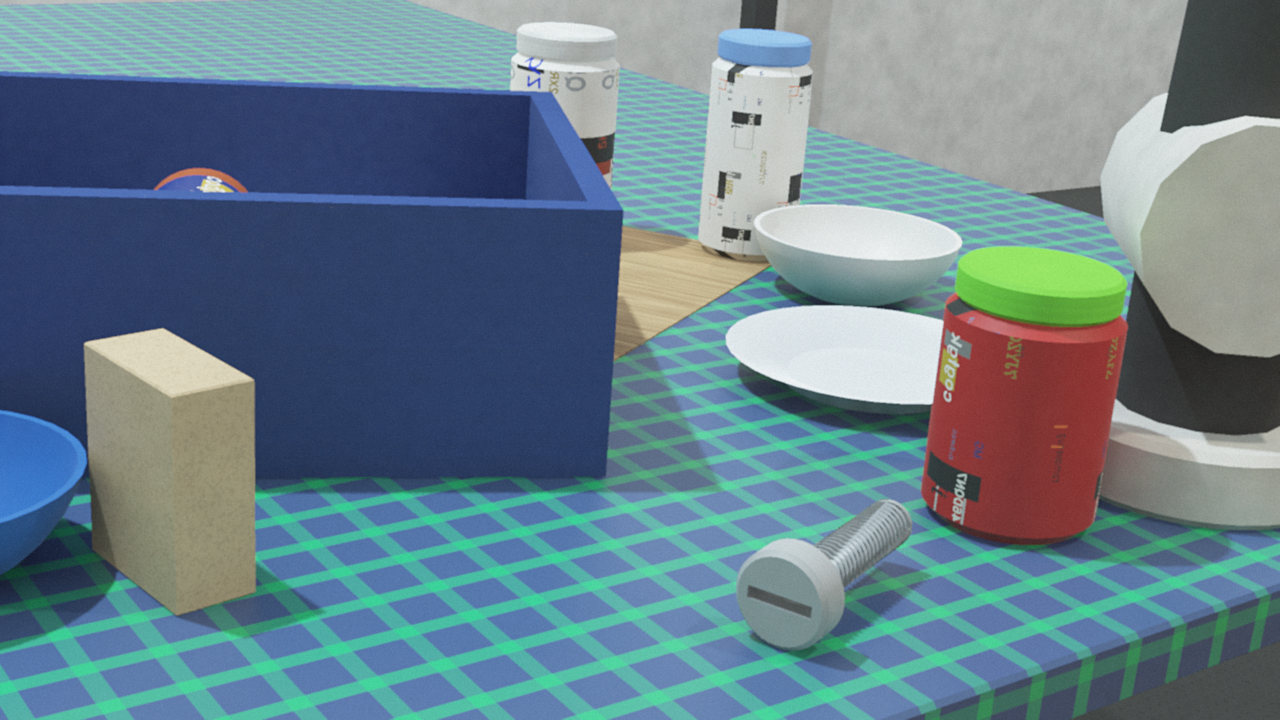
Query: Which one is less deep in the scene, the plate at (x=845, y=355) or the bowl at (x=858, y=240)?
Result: Pretty sure it's the plate.
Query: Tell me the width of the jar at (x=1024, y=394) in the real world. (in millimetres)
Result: Around 73 mm across.
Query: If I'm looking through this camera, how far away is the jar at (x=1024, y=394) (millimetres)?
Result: Around 682 mm.
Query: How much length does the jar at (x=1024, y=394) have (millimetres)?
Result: Roughly 125 mm at its longest.
